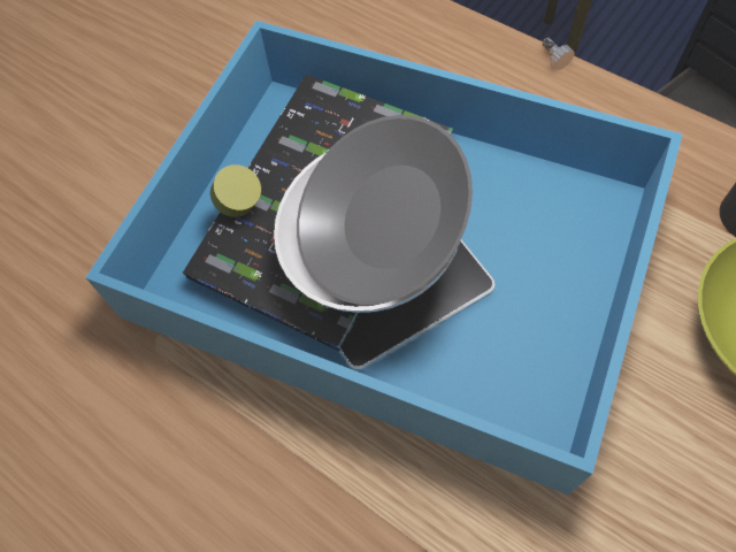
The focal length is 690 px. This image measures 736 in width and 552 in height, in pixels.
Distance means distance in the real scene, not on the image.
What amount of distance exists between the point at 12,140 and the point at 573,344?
0.587 metres

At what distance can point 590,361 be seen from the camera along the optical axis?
0.568 m

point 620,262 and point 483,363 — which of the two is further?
point 620,262

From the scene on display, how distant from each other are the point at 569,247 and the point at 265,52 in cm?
35.1

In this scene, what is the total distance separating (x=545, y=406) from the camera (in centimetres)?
55.2

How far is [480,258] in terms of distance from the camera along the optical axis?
0.617m

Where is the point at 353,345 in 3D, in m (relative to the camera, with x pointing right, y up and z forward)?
(-0.012, -0.058, 0.575)

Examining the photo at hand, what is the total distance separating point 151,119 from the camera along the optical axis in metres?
0.716

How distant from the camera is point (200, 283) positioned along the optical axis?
60.7 cm

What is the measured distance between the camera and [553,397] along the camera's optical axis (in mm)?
556

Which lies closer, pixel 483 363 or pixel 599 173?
pixel 483 363

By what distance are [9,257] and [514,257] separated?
466mm

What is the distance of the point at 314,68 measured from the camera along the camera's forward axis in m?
0.682

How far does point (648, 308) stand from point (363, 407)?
25.6cm

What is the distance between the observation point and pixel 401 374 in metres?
0.570

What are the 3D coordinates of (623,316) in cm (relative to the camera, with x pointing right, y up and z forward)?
(18.6, -3.0, 50.8)

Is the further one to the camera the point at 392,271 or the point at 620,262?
the point at 620,262
